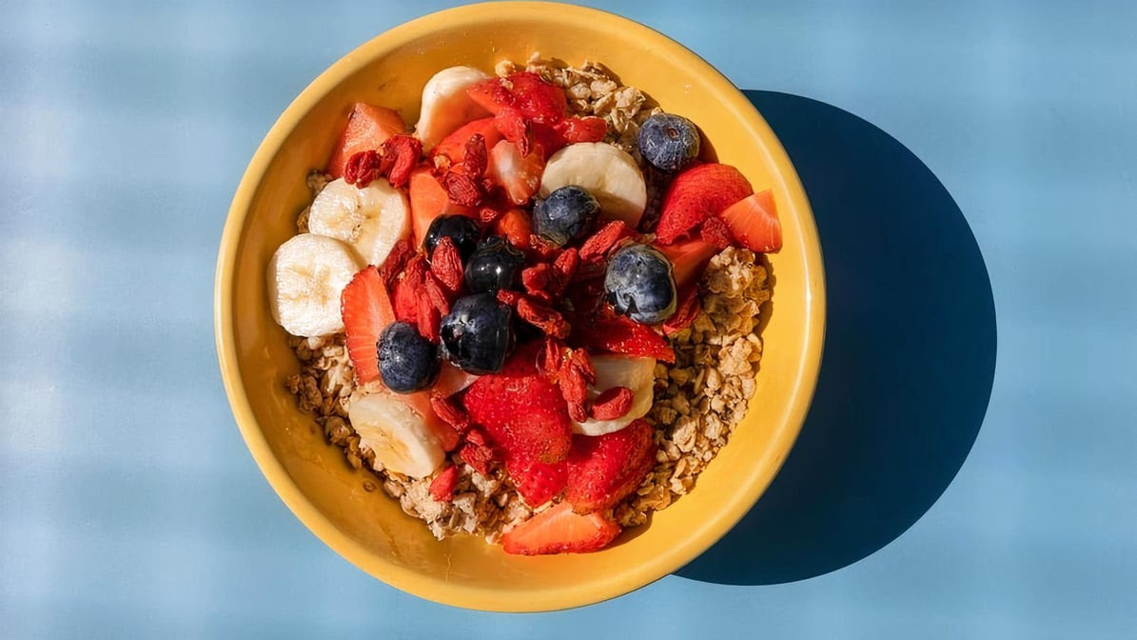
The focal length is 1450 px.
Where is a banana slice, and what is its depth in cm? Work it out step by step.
Location: (599, 178)
Edge pixels: (550, 157), (646, 199)
Size in the image = √((646 - 550)² + (199 - 157)²) = 105 px
Real size ≈ 2.7 cm
Depth = focal length × real size / size in the image = 1450 × 2.7 / 105 = 37.3 cm
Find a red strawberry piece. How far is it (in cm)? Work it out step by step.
Location: (520, 409)
Edge pixels: (495, 373), (558, 460)
Size in the image = √((558 - 495)² + (460 - 373)²) = 107 px
Real size ≈ 2.7 cm
Depth = focal length × real size / size in the image = 1450 × 2.7 / 107 = 36.6 cm
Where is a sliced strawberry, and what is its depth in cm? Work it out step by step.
Location: (559, 533)
Edge pixels: (501, 539), (618, 528)
Size in the image = √((618 - 501)² + (539 - 528)²) = 118 px
Real size ≈ 3.1 cm
Depth = focal length × real size / size in the image = 1450 × 3.1 / 118 = 38.1 cm
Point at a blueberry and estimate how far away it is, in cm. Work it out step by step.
Location: (640, 284)
Edge pixels: (621, 250), (662, 321)
Size in the image = √((662 - 621)² + (321 - 250)²) = 82 px
Real size ≈ 2.0 cm
Depth = focal length × real size / size in the image = 1450 × 2.0 / 82 = 35.4 cm
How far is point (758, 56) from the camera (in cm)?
42.7
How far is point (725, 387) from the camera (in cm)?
38.0
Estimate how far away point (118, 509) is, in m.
0.429
